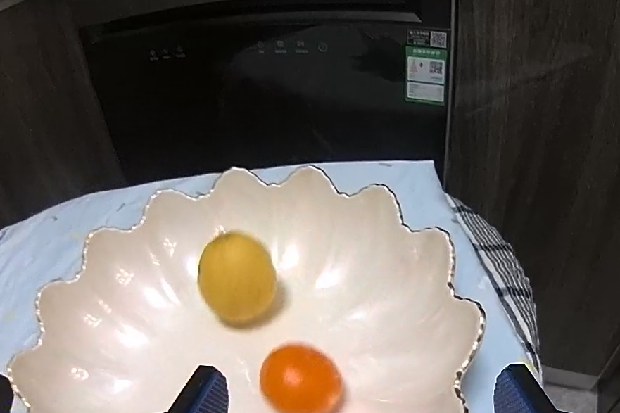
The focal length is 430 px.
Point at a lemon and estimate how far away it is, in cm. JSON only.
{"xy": [234, 269], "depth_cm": 26.3}
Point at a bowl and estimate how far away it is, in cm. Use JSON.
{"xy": [367, 295], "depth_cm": 29.2}
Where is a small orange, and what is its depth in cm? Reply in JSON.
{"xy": [301, 383], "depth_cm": 22.2}
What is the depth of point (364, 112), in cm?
49.1
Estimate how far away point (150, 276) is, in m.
0.30
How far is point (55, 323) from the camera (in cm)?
23.9
